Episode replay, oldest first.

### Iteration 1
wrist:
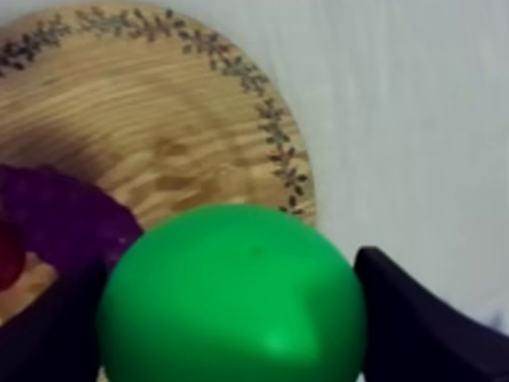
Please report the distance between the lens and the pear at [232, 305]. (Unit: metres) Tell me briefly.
0.104 m, roughly.
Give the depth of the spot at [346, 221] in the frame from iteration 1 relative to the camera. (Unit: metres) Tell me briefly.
About 0.461 m from the camera.
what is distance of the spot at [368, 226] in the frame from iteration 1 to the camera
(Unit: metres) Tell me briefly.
Roughly 0.470 m.

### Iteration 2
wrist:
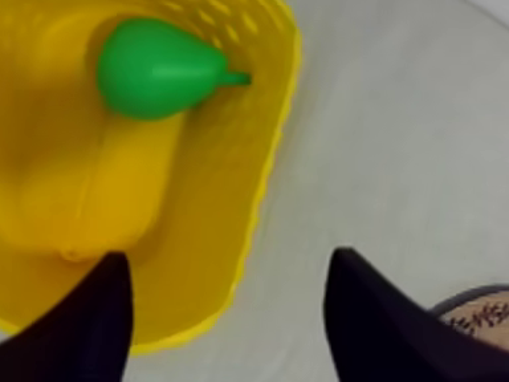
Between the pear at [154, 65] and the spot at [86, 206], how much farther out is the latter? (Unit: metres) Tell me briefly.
by 0.056 m

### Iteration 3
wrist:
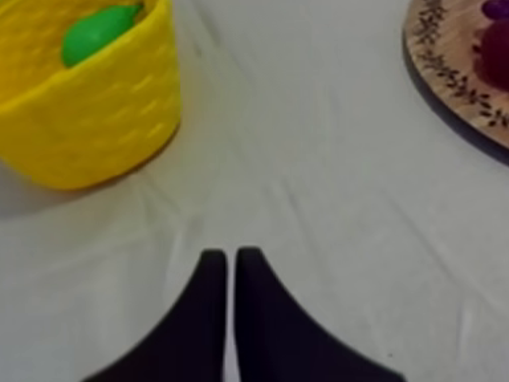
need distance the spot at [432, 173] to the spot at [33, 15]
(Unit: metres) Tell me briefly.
Looks like 0.415 m.
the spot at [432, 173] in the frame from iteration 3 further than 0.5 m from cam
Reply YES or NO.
NO.
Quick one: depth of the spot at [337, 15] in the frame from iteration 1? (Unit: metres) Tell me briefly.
Looks like 0.449 m.
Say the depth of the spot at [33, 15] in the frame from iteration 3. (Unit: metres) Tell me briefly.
About 0.478 m from the camera.
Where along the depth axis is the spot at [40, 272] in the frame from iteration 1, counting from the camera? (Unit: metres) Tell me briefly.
Depth: 0.364 m.
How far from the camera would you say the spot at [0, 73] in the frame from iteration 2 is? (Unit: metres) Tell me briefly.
It's roughly 0.295 m from the lens.
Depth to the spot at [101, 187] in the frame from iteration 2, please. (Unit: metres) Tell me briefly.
Around 0.348 m.
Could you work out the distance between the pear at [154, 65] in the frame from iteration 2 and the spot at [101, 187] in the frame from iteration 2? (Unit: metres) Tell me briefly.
Roughly 0.104 m.
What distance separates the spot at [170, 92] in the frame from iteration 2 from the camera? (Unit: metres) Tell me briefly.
Depth: 0.300 m.
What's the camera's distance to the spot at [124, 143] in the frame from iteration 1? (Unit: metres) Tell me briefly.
Estimated at 0.379 m.
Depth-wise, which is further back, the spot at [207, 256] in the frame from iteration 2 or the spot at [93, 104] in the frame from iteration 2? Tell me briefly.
I think the spot at [93, 104] in the frame from iteration 2.
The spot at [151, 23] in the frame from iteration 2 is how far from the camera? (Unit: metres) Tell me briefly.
Around 0.293 m.
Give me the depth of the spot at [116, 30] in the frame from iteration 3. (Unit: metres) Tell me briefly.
I'd say 0.465 m.
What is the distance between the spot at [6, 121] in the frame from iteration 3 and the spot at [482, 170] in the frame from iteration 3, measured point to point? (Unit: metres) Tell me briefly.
Somewhere around 0.335 m.
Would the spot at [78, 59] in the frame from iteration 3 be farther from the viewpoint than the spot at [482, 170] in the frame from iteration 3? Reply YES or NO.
YES.
